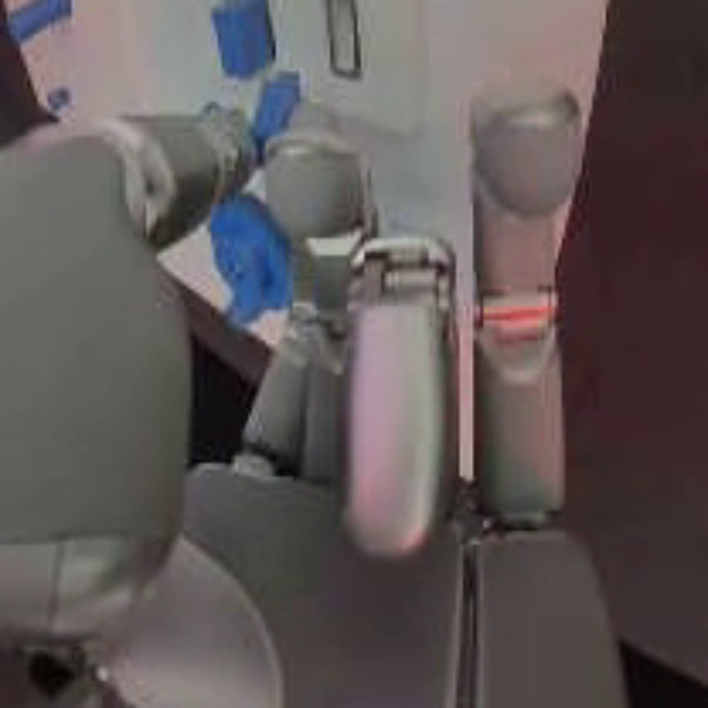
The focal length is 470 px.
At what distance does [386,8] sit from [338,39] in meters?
0.020

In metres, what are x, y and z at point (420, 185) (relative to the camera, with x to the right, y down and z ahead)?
(0.025, -0.047, 0.164)

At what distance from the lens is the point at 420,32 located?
0.402 feet

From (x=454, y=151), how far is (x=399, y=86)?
25mm

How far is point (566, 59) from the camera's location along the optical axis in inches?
4.33

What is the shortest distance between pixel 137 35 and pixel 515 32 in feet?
0.585

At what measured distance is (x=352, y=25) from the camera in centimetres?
12.9

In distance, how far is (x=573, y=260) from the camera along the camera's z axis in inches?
5.89

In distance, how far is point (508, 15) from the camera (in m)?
0.110

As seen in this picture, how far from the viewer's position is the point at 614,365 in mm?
167

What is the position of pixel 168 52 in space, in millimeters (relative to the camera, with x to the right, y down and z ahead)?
(-84, -112, 185)

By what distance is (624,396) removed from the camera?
173 millimetres

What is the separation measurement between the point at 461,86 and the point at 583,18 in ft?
0.134

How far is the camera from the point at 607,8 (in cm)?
9.7

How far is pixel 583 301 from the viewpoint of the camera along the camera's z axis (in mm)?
157

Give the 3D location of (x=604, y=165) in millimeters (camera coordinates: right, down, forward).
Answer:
(74, -38, 124)
